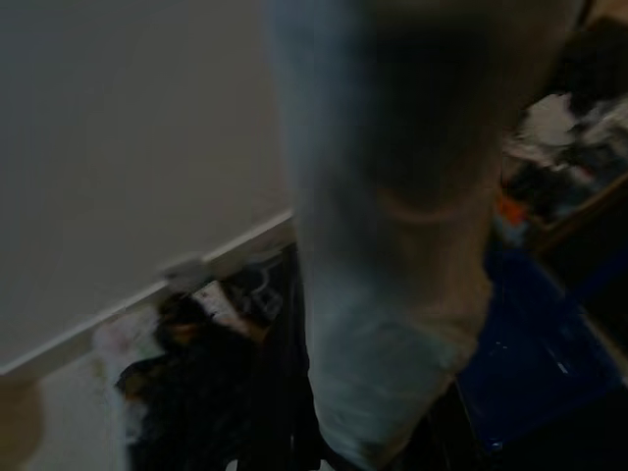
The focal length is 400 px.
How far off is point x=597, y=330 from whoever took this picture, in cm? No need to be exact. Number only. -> 63
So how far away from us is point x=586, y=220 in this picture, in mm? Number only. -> 658
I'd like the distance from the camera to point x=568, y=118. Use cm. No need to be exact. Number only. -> 69
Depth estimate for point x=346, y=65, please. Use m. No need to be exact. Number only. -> 0.05
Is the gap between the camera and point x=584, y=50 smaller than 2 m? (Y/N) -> Y
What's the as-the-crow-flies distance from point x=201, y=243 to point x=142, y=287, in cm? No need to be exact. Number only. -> 14
